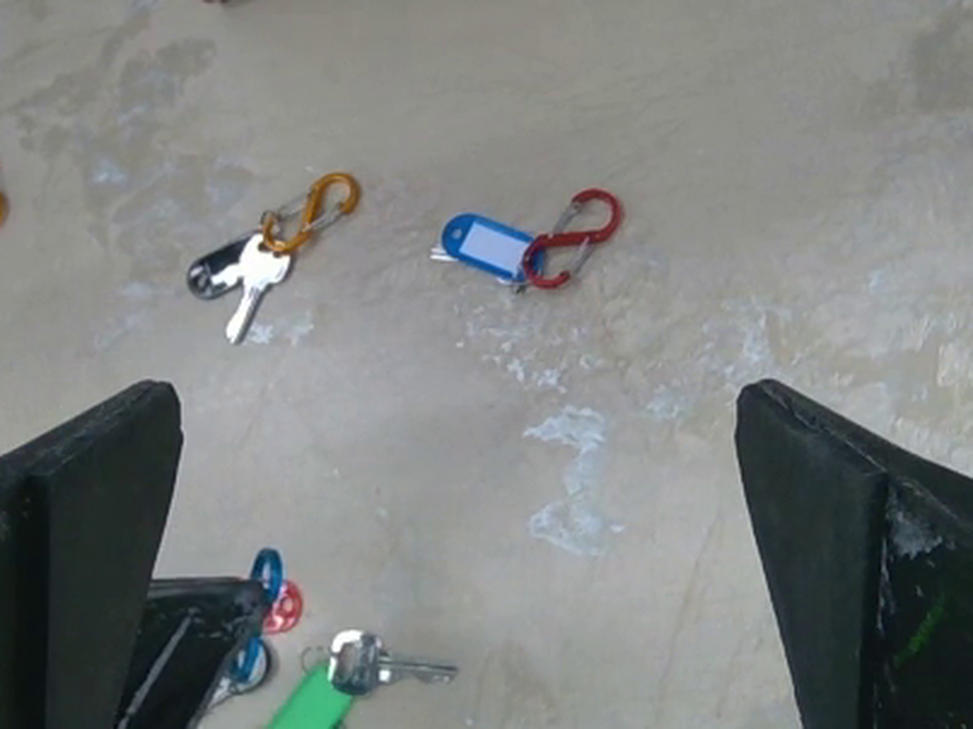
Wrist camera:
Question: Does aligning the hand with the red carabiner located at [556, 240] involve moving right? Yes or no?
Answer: Yes.

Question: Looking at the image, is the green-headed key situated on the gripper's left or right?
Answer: left

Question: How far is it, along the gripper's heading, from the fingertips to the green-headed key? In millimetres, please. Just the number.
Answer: 29

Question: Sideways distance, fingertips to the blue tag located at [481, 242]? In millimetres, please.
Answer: right 10

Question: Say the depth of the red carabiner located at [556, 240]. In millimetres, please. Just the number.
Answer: 408

